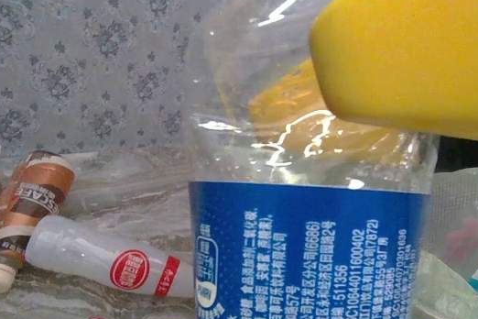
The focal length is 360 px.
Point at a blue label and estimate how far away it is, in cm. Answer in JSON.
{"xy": [306, 269], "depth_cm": 6.2}
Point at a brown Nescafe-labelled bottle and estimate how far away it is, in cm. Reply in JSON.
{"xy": [36, 192], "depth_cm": 38.1}
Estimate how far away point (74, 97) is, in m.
0.492
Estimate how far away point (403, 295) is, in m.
0.070
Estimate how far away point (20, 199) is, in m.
0.372
